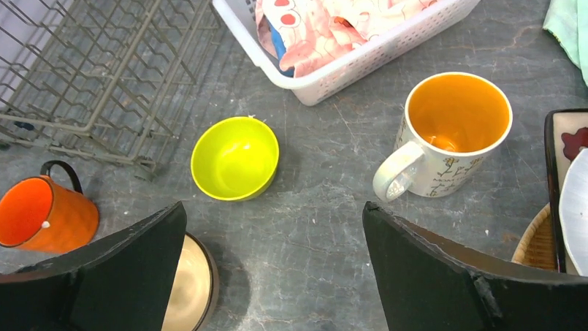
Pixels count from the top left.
Query: I need the lime-green bowl located at (x=234, y=161) at the patterned mug located at (x=457, y=115). Do I move it left or right in the picture? Answer in JSON.
Result: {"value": "right"}
Query: Is the lime-green bowl located at (x=234, y=161) found to the left or right of the orange mug located at (x=29, y=212) in this wrist-cam image? Answer in JSON.
Result: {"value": "right"}
Query: The direction from the patterned mug located at (x=457, y=115) to the orange mug located at (x=29, y=212) in the image: down or up? Answer in JSON.
Result: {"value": "down"}
Query: Up or down in the image: which way must the orange mug located at (x=29, y=212) move to reach the lime-green bowl located at (x=234, y=161)? Answer in JSON.
Result: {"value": "up"}
